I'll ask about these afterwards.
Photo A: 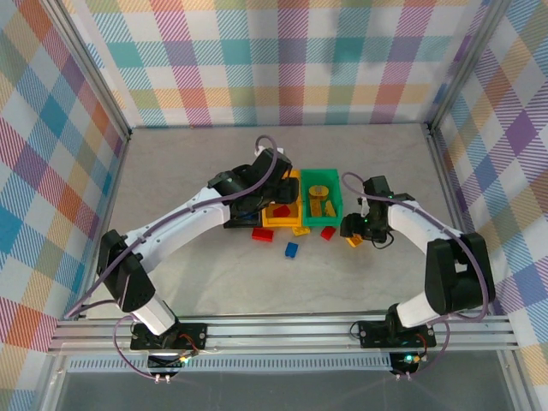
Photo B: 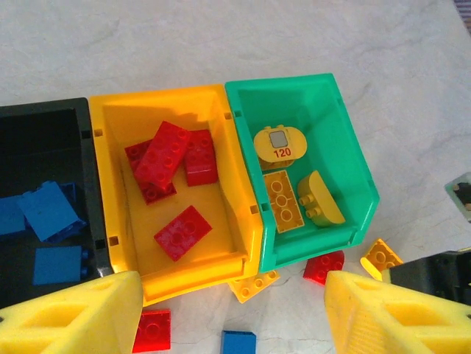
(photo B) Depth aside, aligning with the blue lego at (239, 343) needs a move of 0.01 metres to the right and 0.19 metres down.
